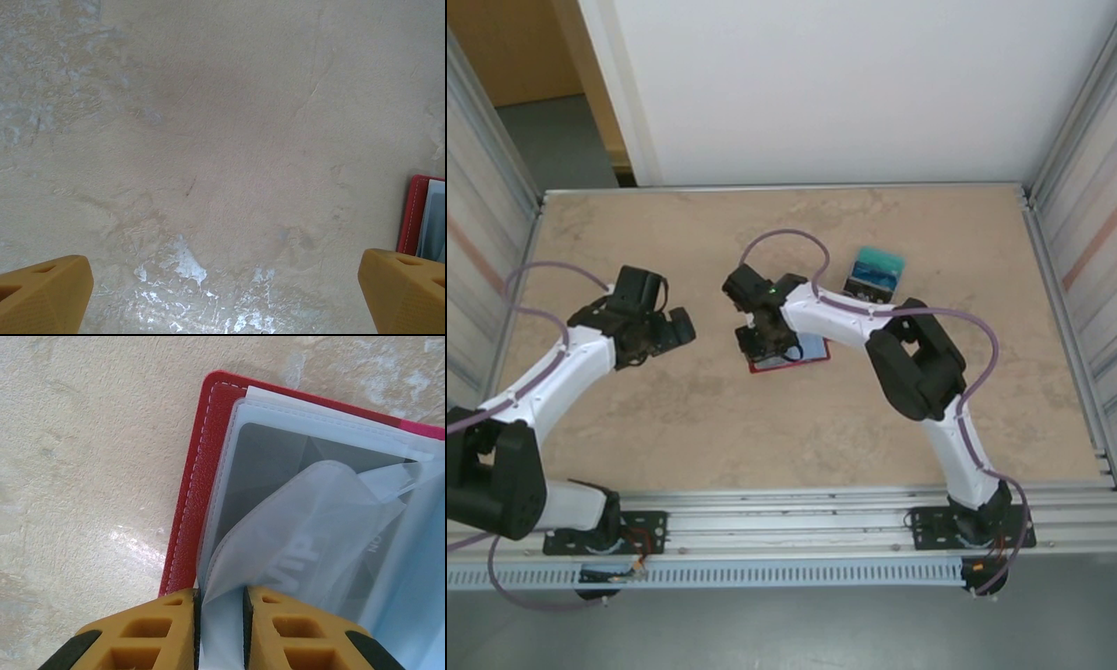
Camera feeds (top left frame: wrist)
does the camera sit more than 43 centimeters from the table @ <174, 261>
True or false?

false

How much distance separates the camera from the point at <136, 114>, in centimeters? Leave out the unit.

17.4

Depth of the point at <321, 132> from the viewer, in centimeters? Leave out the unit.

19.6

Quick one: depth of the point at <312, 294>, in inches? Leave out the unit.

7.7

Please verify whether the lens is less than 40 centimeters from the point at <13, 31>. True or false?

true

